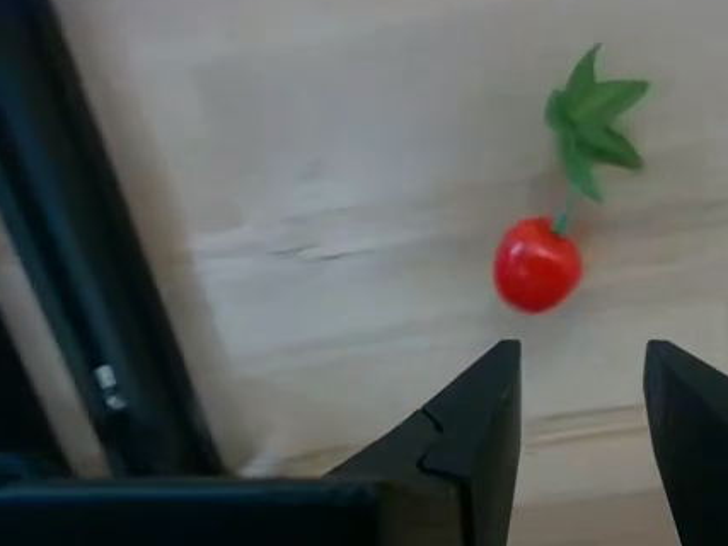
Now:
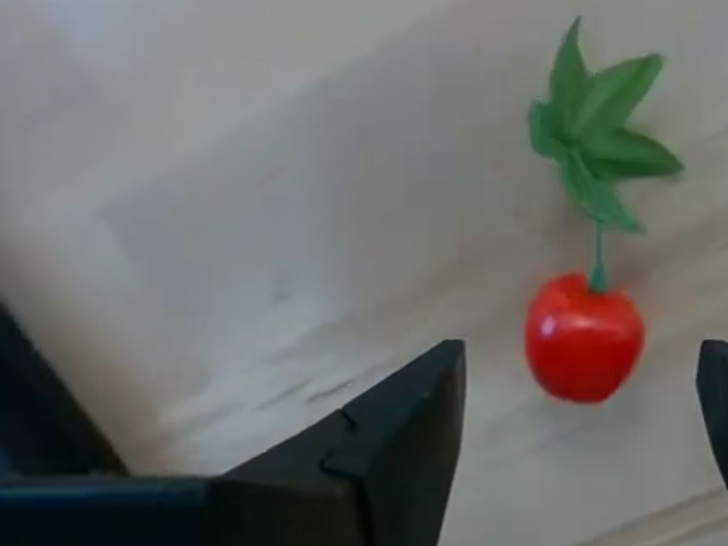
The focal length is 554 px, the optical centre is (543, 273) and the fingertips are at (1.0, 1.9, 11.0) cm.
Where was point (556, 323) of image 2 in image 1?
[523, 249]
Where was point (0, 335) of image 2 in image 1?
[87, 137]
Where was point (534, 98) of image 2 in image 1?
[556, 87]
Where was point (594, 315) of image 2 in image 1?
[552, 251]
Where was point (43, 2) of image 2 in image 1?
out of view
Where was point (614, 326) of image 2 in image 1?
[563, 263]
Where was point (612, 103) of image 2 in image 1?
[606, 106]
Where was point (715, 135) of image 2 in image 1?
[673, 150]
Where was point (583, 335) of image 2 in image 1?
[541, 262]
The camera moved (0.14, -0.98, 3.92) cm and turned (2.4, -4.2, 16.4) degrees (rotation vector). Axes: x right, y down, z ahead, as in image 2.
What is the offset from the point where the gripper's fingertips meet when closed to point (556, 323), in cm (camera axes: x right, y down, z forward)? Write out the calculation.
Same point in image 1: (523, 249)
Lens distortion: small
With the camera's turn undone = (523, 249) rotated by (-2.4, 4.2, -16.4) degrees = (560, 273)
Shift in y = 273 - 323 = -50 px
Pixels from centre = 273 - 273 = 0 px
Depth = (focal length * move down - pixels from centre * move ahead) / shift = (554 * (-0.98) - 0 * 3.92) / (-50) = (-542.92 - 0) / (-50) = -542.92 / (-50) = 10.9 cm
Right of the camera = (x - centre x) * depth / focal length = (556 - 543) * 10.9 / 554 = 0.3 cm
Down from the camera = (y - centre y) * depth / focal length = (323 - 273) * 10.9 / 554 = 1.0 cm
Offset = (right, down, depth) - fingertips = (0.3, 1.0, 10.9) - (1.0, 1.9, 11.0) = (-0.7, -0.9, -0.1) cm
Between the fingers? yes
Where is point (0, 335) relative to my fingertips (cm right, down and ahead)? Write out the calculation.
Same point in image 1: (87, 137)
Lens distortion: small
With the camera's turn undone = (87, 137) rotated by (-2.4, 4.2, -16.4) degrees = (138, 288)
Shift in x = 138 - 0 = 138 px
Pixels from centre = 138 - 543 = -405 px
Depth = (focal length * move right - pixels from centre * move ahead) / shift = (554 * 0.14 - (-405) * 3.92) / 138 = (77.56 - (-1587.6)) / 138 = 1665.16 / 138 = 12.1 cm
Right of the camera = (x - centre x) * depth / focal length = (0 - 543) * 12.1 / 554 = -11.9 cm
Down from the camera = (y - centre y) * depth / focal length = (335 - 273) * 12.1 / 554 = 1.4 cm
Offset = (right, down, depth) - fingertips = (-11.9, 1.4, 12.1) - (1.0, 1.9, 11.0) = (-12.9, -0.5, 1.1) cm
Between the fingers? no
